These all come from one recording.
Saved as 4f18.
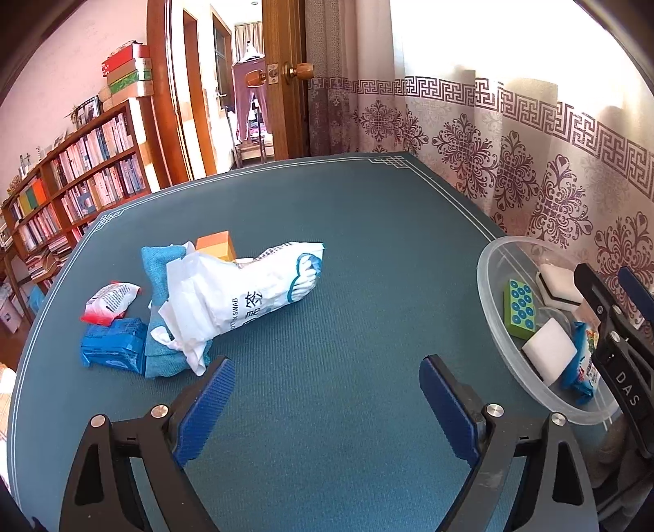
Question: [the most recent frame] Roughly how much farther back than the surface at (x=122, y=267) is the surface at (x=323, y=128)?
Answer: 517 millimeters.

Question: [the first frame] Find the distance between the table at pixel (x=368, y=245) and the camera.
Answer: 276 millimeters.

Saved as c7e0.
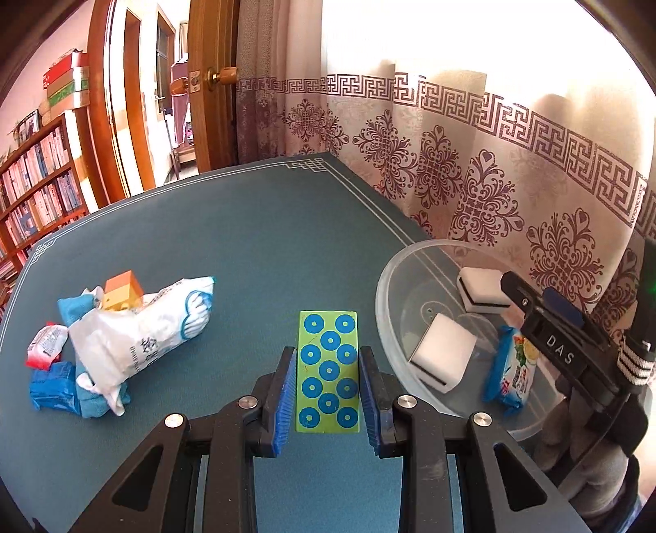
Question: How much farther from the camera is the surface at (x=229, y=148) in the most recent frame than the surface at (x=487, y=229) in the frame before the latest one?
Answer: 418 millimeters.

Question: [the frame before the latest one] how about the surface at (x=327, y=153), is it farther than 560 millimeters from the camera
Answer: Yep.

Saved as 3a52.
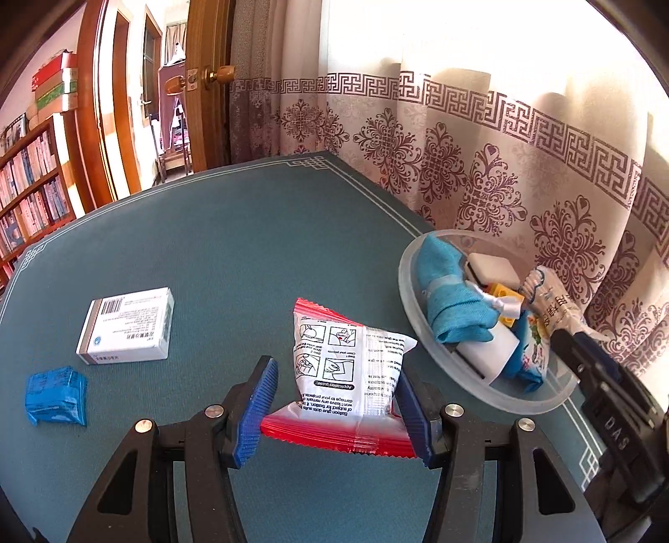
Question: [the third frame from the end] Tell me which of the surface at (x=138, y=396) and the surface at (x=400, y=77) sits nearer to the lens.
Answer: The surface at (x=138, y=396).

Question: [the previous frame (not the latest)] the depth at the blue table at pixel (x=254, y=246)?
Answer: 292 millimeters.

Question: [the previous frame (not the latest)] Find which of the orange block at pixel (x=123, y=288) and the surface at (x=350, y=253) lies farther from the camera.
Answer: The surface at (x=350, y=253).

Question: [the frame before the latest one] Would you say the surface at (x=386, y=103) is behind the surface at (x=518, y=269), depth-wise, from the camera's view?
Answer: Yep.

